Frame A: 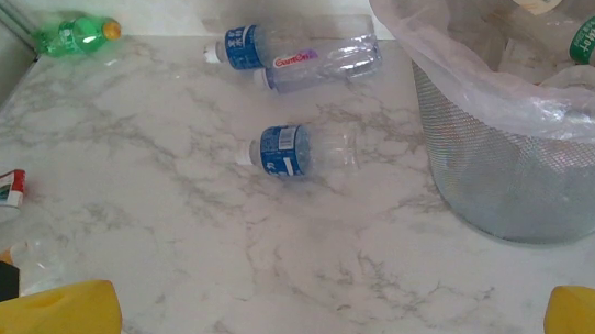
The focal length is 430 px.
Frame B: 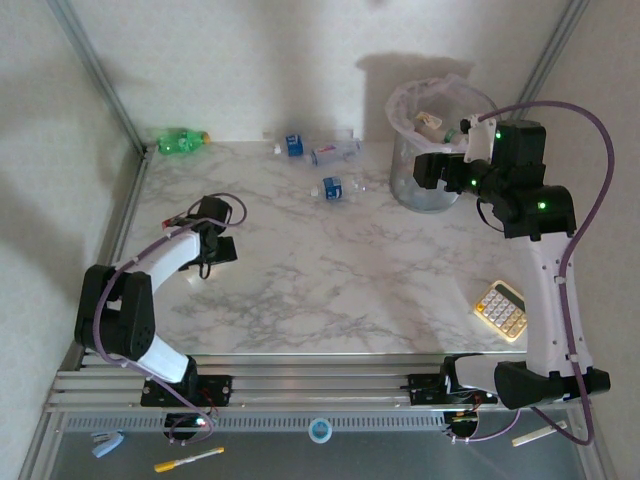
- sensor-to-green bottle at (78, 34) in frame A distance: 30 in.
